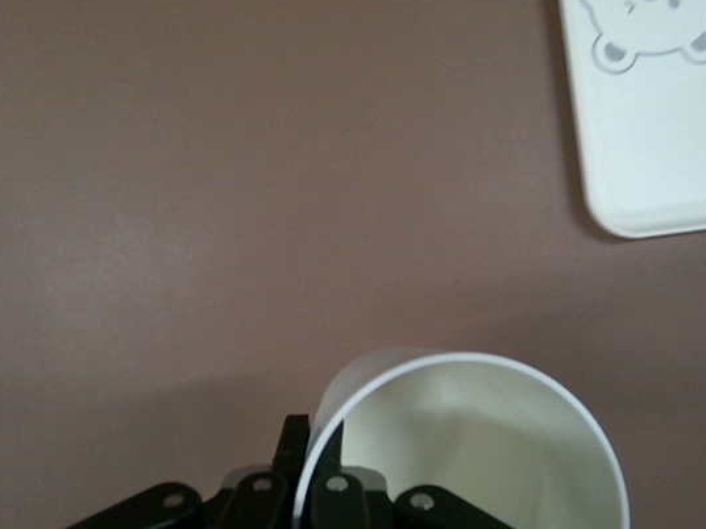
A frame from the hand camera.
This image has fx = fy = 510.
Looking through the camera, the spot at pixel <601, 96> is about 359 mm away.
Looking through the camera, the spot at pixel <589, 345> is about 357 mm away.
Looking through the camera, the cup near <485, 455> is about 187 mm away.
Looking through the camera, the spot at pixel <187, 384> is about 347 mm away.
Looking through the camera, the spot at pixel <111, 0> is about 350 mm away.
Looking through the camera, the spot at pixel <531, 516> is about 162 mm away.
The spot at pixel <262, 278> and the spot at pixel <111, 0> are 220 mm apart.
